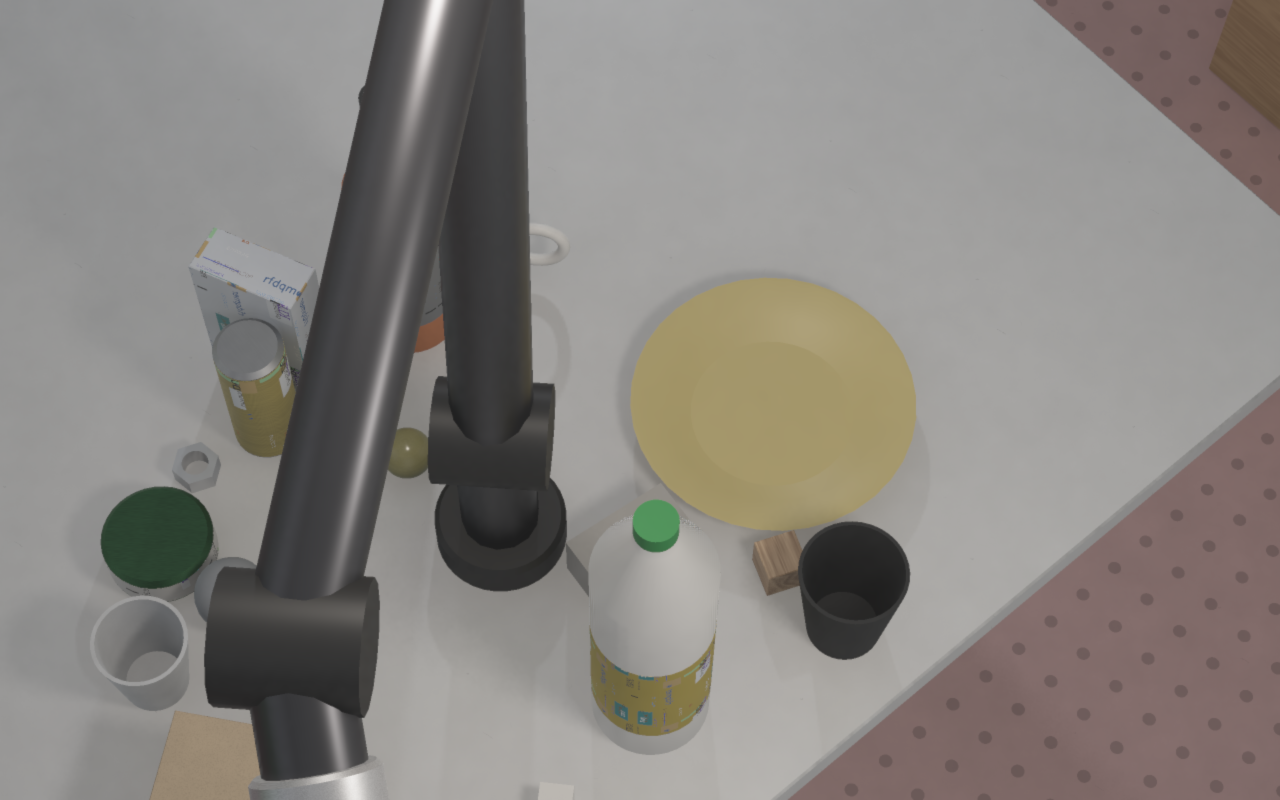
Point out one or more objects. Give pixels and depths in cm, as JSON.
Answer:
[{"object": "cup", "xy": [851, 587], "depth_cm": 189.7}, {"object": "can", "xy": [158, 543], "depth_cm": 188.4}]

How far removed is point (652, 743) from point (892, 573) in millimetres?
216

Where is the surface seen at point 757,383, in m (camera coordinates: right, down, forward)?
(0.093, -0.013, 1.988)

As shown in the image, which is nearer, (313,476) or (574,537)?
(313,476)

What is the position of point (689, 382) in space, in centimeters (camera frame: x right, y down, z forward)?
(3.9, -1.4, 198.5)

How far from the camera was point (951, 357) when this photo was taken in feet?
6.578

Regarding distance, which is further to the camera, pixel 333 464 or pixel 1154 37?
pixel 1154 37

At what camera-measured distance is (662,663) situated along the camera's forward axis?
1689mm

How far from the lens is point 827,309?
2004mm

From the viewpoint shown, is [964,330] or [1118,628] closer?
[964,330]

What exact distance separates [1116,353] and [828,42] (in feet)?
1.232

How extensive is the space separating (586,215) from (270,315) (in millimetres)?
324

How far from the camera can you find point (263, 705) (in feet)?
4.406

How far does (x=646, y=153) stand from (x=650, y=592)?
1.892ft

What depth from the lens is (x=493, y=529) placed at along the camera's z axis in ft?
6.079

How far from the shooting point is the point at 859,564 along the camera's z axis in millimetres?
1869

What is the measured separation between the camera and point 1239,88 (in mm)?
3020

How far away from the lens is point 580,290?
2031 mm
